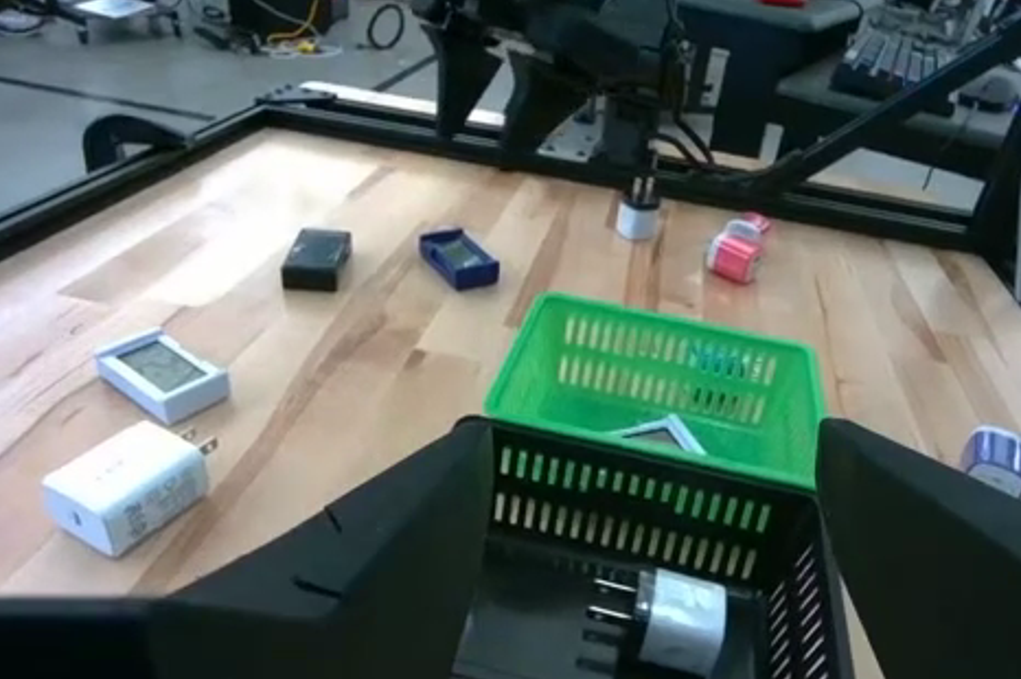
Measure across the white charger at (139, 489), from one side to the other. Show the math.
True size ≈ 4.1 cm
Edges: (106, 442), (163, 522)
Size in the image = √((163 − 106)² + (522 − 442)²) = 98 px
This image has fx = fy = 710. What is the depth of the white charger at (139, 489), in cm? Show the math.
Depth = focal length × true size / size in the image = 710 × 4.1 / 98 = 29.7 cm
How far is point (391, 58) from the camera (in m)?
4.16
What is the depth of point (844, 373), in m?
0.47
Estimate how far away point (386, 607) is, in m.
0.07
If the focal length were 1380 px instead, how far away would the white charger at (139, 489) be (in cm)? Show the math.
Depth = focal length × true size / size in the image = 1380 × 4.1 / 98 = 57.7 cm
